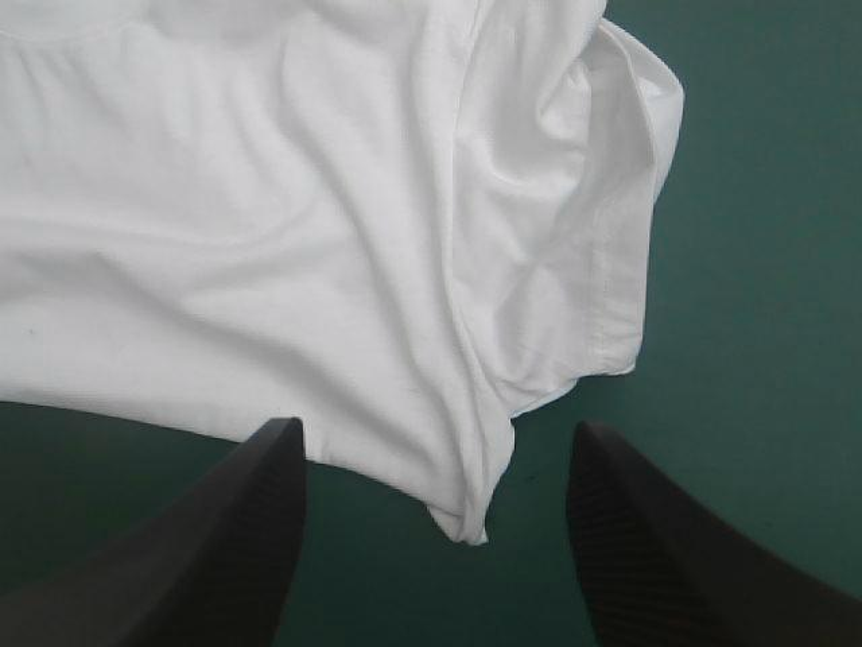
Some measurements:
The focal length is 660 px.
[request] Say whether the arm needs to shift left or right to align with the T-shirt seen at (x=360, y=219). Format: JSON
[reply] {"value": "left"}
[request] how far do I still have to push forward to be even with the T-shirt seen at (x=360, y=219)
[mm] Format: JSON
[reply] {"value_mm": 201}
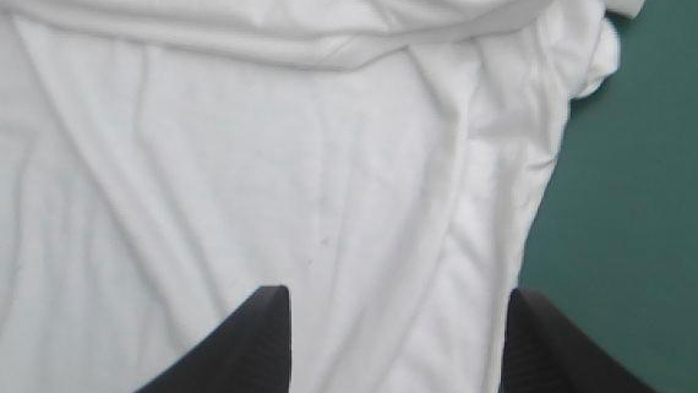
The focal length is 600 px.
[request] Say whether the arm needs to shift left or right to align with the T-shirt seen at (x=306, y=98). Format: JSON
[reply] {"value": "left"}
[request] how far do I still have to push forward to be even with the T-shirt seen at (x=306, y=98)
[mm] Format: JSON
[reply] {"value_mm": 271}
